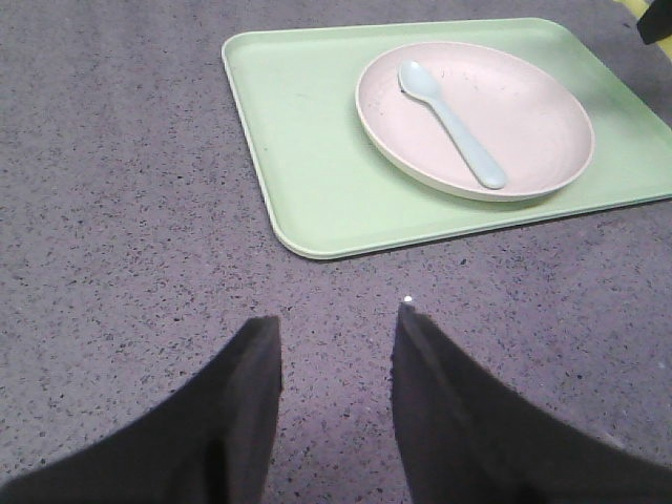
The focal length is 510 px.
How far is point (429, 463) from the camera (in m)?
0.089
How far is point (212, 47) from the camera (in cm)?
49.0
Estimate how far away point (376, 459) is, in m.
0.273
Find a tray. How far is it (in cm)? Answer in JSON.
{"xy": [339, 202], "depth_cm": 38.2}
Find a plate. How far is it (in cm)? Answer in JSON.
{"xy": [536, 128], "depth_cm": 45.6}
